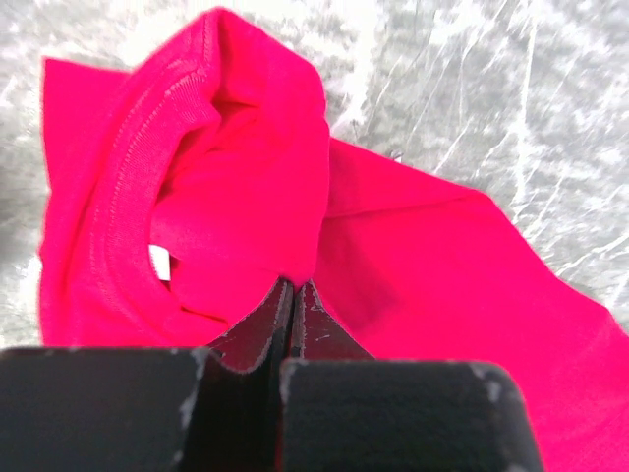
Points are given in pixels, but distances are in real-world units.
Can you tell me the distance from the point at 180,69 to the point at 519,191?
222 mm

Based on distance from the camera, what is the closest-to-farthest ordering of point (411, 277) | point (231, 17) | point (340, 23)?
point (231, 17) < point (340, 23) < point (411, 277)

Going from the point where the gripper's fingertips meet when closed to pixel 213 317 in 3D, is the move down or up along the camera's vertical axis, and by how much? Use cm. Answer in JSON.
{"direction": "down", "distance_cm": 2.3}

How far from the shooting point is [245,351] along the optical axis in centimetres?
7.7

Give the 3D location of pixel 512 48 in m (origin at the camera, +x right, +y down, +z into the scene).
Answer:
(0.124, -0.118, 0.236)

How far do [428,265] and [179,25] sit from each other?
0.198 m

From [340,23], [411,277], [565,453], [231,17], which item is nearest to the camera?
[231,17]

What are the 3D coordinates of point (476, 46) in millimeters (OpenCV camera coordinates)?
(99, -117, 232)

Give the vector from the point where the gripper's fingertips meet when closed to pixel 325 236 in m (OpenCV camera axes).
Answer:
(0.013, -0.019, 0.080)

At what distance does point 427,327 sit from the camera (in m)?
0.246

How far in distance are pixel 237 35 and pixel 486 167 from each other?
17.1 centimetres

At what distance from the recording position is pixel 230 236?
0.181m

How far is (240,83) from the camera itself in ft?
0.641

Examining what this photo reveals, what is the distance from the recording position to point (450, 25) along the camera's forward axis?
0.226m

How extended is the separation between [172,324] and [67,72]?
137 mm

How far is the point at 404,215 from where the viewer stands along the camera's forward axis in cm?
23.8

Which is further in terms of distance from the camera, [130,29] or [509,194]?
[509,194]

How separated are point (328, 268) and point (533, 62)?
184mm

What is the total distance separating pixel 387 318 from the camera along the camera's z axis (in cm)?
24.2

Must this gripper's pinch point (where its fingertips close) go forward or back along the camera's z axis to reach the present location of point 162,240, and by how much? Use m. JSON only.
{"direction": "forward", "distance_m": 0.044}

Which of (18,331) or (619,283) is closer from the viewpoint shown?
(18,331)

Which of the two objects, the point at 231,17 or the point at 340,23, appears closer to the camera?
the point at 231,17

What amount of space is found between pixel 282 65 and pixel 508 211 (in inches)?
6.96

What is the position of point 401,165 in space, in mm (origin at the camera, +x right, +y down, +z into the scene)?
(52, -43, 228)

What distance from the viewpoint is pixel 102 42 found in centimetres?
19.5

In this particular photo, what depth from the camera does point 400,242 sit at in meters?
0.240

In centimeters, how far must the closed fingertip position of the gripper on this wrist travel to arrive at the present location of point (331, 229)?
8.5
